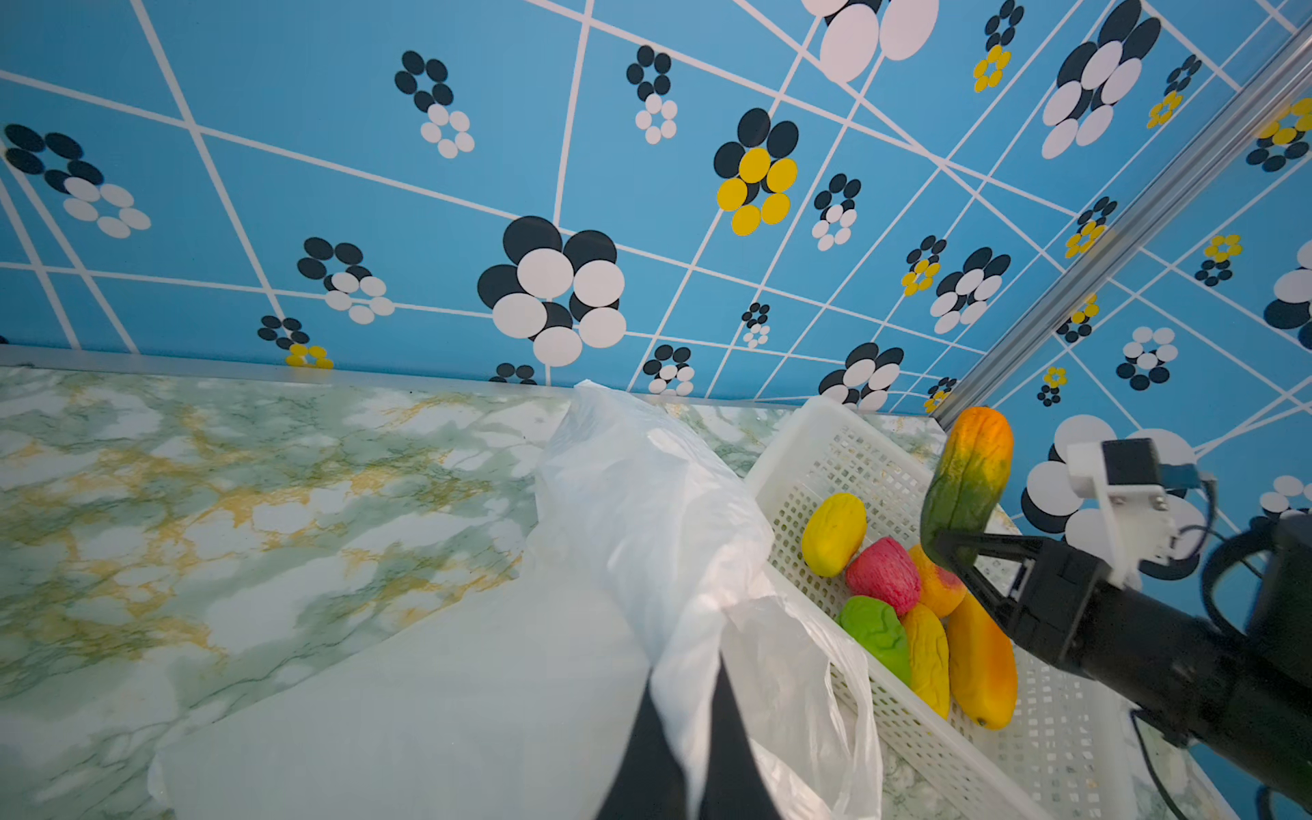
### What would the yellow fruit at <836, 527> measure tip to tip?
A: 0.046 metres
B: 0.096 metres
B: 0.096 metres

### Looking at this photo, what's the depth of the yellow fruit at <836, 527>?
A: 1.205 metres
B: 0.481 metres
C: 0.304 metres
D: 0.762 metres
B: 0.481 metres

